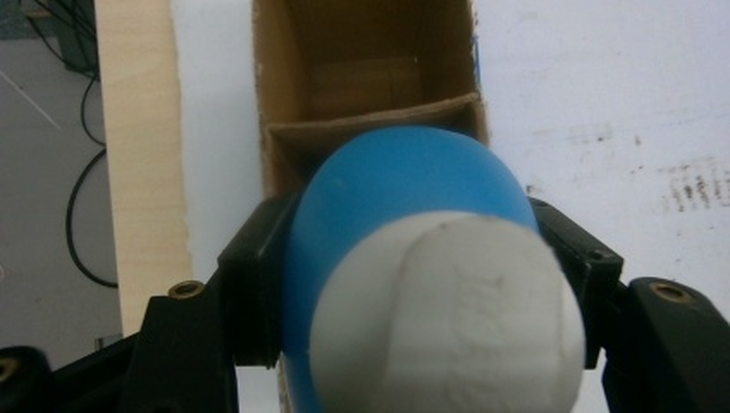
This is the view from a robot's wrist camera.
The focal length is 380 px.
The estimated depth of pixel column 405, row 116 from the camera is 6.5 in.
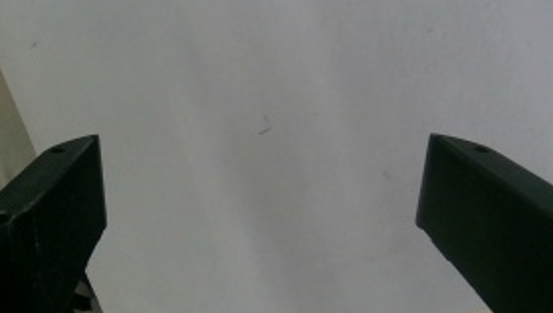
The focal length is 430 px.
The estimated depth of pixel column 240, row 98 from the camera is 7.1 in.
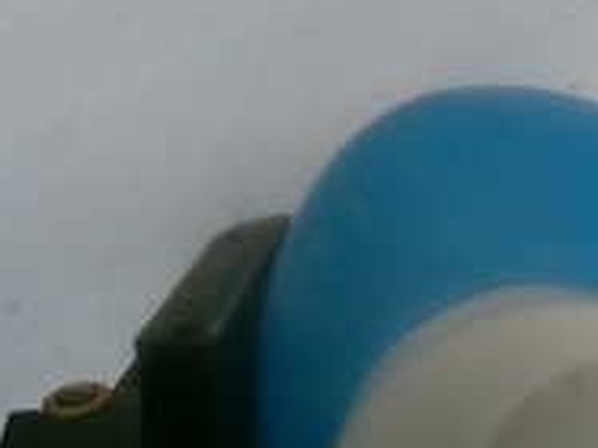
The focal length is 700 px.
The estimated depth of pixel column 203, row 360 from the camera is 3.0 in.
